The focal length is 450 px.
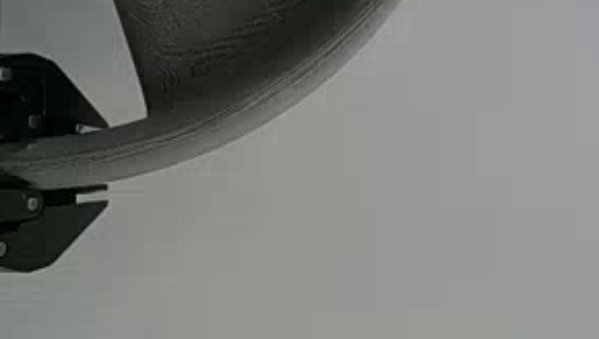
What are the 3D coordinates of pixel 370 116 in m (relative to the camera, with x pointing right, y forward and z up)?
(0.042, 0.266, 0.031)

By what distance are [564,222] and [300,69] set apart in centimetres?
24.8

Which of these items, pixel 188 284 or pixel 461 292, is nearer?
pixel 188 284

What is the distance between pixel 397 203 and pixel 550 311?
0.404 ft

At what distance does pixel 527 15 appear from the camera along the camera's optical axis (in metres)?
0.29

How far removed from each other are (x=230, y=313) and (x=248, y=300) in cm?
1.2

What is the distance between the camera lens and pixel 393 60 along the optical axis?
269 mm

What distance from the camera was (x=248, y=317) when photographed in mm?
252

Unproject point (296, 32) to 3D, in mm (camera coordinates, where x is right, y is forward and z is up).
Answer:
(-1, 132, 41)

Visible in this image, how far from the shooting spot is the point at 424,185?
10.69 inches

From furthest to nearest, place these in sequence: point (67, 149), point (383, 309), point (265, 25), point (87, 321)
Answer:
point (383, 309) → point (87, 321) → point (265, 25) → point (67, 149)

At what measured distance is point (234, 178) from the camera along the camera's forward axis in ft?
0.82

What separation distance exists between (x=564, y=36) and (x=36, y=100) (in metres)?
0.31

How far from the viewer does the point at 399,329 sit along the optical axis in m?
0.27

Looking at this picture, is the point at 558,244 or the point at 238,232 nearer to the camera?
the point at 238,232

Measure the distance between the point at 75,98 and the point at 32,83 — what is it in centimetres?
1.5

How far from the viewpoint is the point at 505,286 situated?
0.28 m

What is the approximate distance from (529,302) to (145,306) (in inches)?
9.15

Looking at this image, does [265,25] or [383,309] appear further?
[383,309]

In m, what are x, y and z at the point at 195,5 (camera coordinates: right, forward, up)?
(-0.031, 0.132, 0.049)

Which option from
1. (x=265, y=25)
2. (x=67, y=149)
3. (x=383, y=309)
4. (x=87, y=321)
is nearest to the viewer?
(x=67, y=149)

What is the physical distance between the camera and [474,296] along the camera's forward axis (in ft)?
0.91

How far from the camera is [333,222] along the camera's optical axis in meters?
0.26
